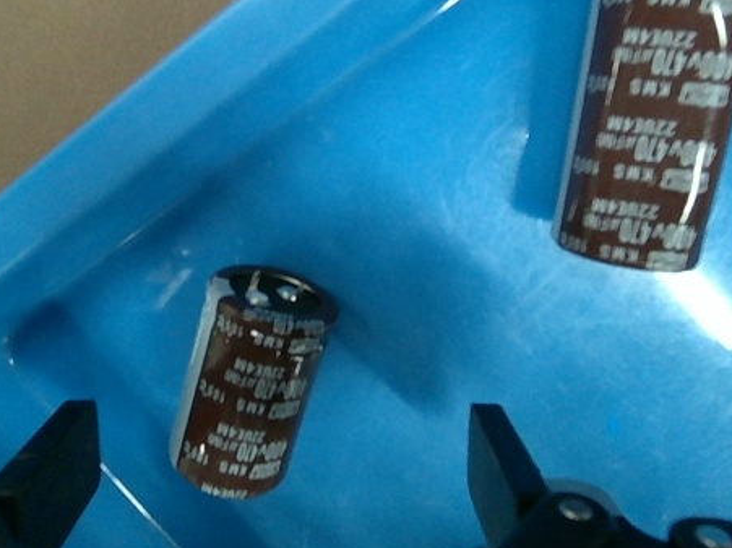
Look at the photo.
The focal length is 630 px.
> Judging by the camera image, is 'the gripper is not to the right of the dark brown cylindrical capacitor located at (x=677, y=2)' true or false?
True.
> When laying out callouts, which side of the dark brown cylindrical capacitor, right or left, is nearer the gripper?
Left.
